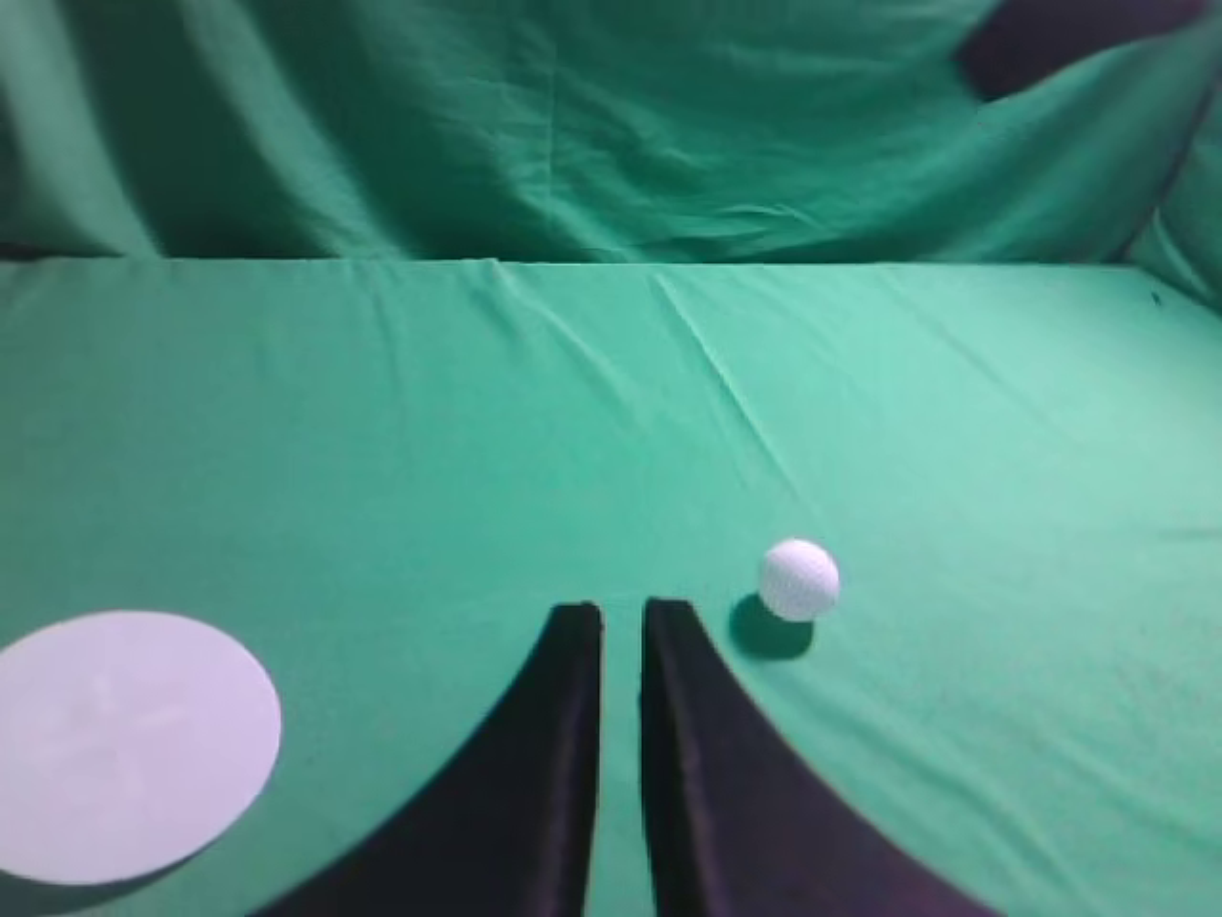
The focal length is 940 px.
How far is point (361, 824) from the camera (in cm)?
35.4
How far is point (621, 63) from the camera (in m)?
0.706
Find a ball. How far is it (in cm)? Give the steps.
Pixel: (799, 579)
Edges: (799, 539), (799, 621)
Span in the image = 621 - 539 = 82 px
True span ~ 4.0 cm
Depth = focal length * true span / span in the image = 940 * 4.0 / 82 = 45.9 cm
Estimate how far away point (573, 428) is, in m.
0.577
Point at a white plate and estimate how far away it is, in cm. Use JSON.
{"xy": [119, 747], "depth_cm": 35.5}
